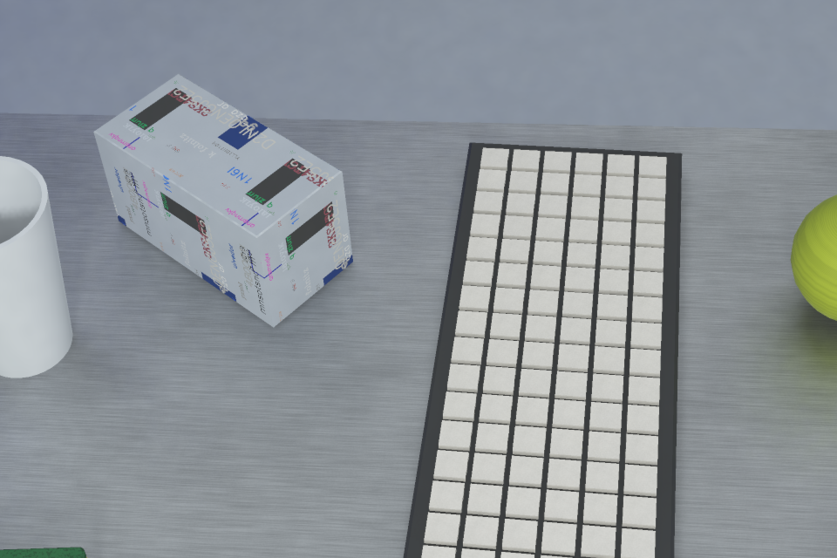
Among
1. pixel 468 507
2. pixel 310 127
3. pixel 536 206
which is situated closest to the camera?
pixel 468 507

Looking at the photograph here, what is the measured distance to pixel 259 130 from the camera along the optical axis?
0.853 m

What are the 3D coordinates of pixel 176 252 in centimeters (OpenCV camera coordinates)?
(-14.2, -1.6, 88.2)

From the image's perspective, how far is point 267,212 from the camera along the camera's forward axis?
0.808m

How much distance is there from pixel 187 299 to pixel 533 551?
26.6 centimetres

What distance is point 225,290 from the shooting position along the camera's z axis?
0.866 metres

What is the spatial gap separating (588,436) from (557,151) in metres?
0.216

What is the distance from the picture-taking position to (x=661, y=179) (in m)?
0.892

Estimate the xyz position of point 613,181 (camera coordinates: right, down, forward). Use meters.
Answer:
(0.116, -0.058, 0.892)

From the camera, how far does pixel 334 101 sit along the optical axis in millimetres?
2232

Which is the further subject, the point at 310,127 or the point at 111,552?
the point at 310,127

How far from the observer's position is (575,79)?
7.342 feet

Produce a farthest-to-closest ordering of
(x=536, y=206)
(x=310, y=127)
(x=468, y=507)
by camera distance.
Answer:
(x=310, y=127) > (x=536, y=206) > (x=468, y=507)

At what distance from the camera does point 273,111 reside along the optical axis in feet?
7.299

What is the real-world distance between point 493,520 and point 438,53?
1.628m

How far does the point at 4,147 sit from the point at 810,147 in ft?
1.673

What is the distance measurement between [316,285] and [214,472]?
5.27 inches

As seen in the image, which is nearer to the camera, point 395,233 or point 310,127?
point 395,233

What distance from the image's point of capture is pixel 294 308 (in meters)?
0.857

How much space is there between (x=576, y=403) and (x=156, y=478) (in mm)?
223

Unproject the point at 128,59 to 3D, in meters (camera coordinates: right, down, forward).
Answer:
(-0.449, -0.339, 2.324)

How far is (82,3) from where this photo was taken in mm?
2429
